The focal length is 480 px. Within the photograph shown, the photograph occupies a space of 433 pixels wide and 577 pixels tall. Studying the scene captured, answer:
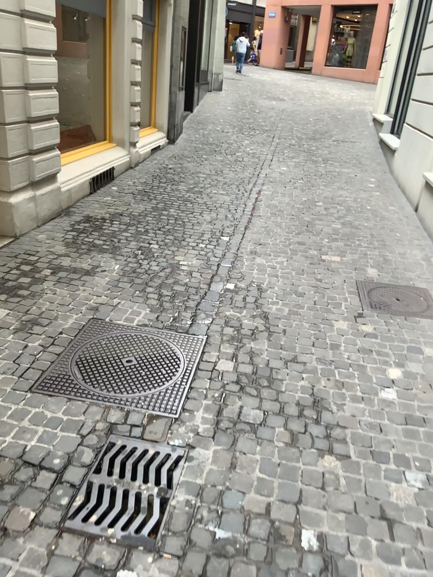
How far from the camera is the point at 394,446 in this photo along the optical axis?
7.66 feet

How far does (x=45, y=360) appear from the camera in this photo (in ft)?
9.03

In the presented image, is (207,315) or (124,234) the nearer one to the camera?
(207,315)

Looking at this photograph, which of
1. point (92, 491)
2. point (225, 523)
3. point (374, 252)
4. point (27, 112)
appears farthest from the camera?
point (374, 252)

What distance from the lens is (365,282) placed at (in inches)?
161

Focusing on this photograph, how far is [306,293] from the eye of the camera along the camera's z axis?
384cm

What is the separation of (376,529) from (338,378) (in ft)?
3.34

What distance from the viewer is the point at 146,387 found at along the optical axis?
8.65 ft

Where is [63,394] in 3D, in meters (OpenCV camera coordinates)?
(-0.80, 0.59, 2.51)

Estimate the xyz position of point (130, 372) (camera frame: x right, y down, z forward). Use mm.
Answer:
(-487, 516, 2752)

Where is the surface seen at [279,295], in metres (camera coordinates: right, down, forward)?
(0.51, 0.10, 3.78)

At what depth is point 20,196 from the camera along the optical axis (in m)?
4.36

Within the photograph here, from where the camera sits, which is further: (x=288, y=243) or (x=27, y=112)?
(x=288, y=243)

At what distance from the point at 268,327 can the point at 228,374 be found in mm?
646

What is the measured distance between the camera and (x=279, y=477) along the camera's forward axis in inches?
83.2

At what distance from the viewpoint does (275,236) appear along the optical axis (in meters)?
4.95

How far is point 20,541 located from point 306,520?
1.09m

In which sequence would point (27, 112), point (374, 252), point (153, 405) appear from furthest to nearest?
1. point (374, 252)
2. point (27, 112)
3. point (153, 405)

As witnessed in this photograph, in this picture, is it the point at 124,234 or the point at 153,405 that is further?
the point at 124,234

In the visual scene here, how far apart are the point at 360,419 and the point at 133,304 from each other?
176 cm

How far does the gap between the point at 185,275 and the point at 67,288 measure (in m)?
0.95

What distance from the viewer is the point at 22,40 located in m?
4.10

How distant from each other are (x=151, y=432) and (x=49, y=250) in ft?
7.95
